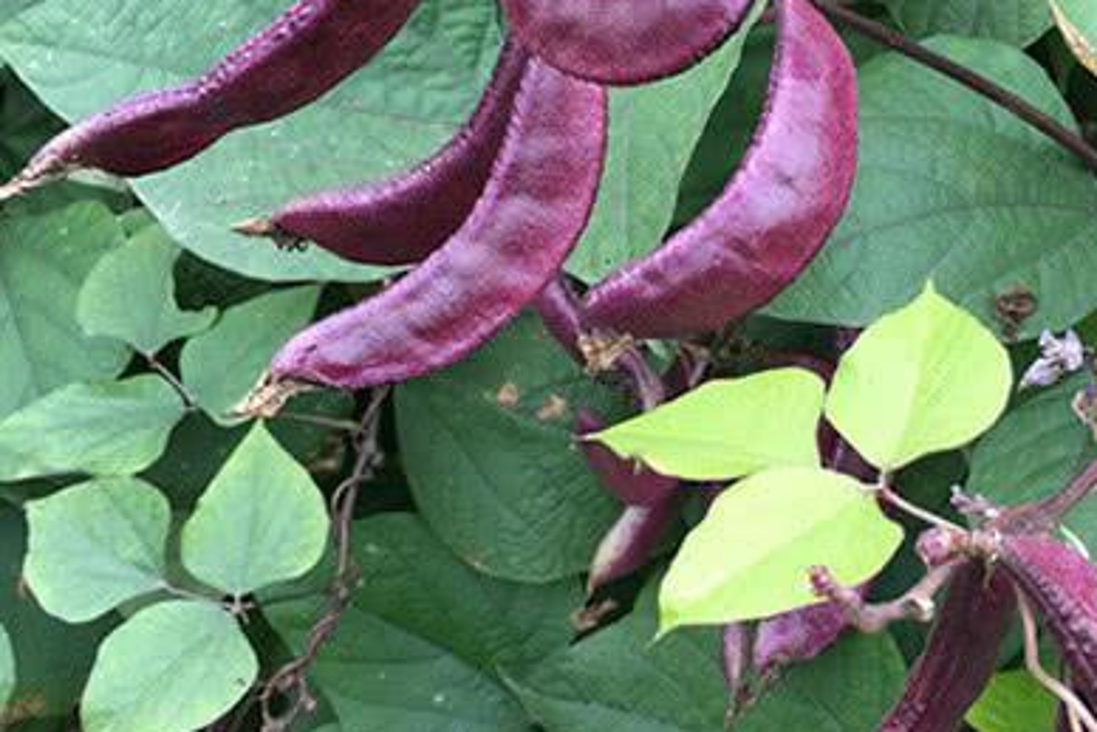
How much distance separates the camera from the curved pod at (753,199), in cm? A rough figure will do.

64cm

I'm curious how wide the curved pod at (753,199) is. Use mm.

22mm

